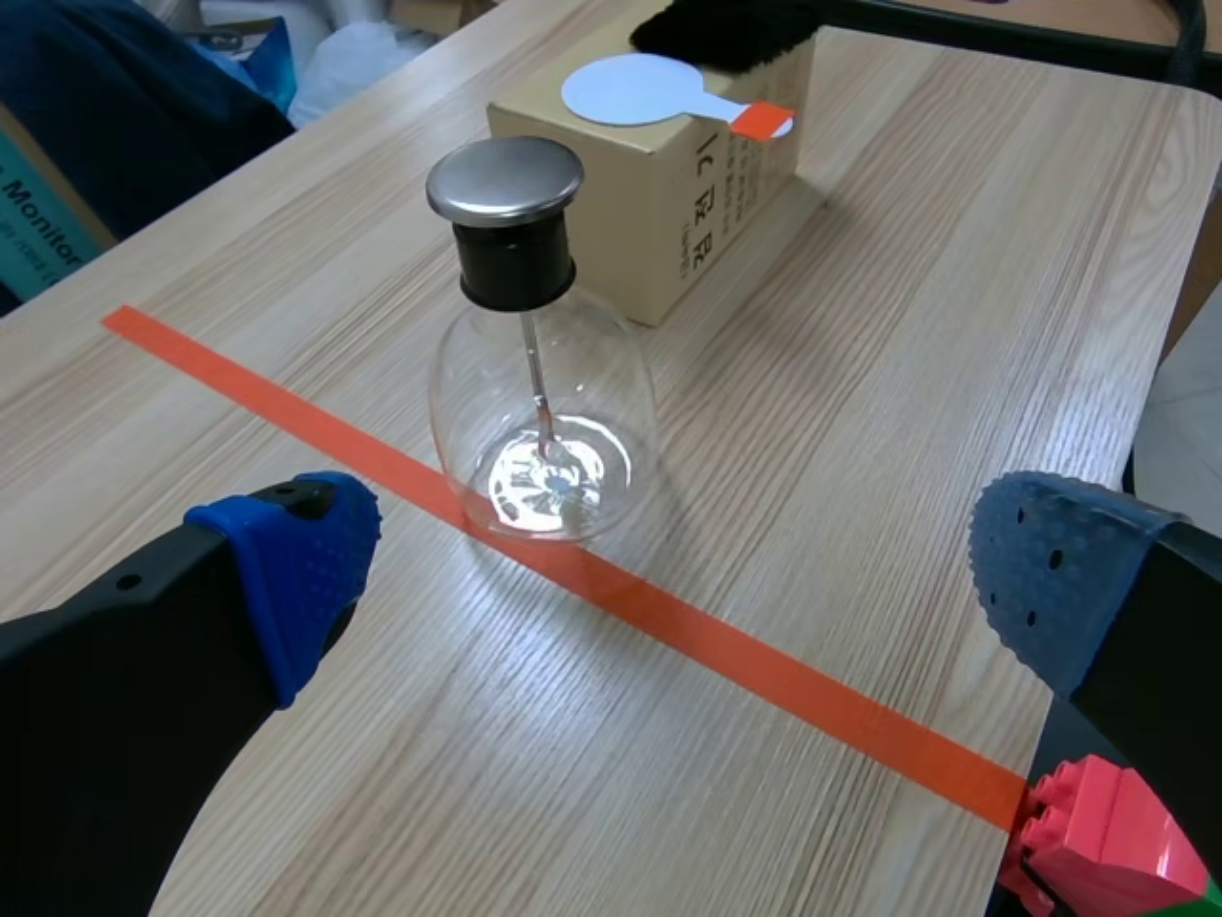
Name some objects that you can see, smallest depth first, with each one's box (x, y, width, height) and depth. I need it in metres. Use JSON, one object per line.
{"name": "red toy block", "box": [999, 757, 210, 160], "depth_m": 0.223}
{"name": "orange tape strip", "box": [103, 306, 922, 525], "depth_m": 0.272}
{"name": "clear glass bottle", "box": [426, 138, 231, 403], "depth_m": 0.285}
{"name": "cardboard box", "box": [487, 0, 326, 325], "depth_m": 0.351}
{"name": "black brush", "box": [630, 0, 592, 94], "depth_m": 0.375}
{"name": "cardboard box", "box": [0, 103, 115, 212], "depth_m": 0.523}
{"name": "dark blue cloth", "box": [0, 0, 292, 239], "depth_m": 0.534}
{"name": "white plastic bag", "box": [288, 23, 145, 105], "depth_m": 1.839}

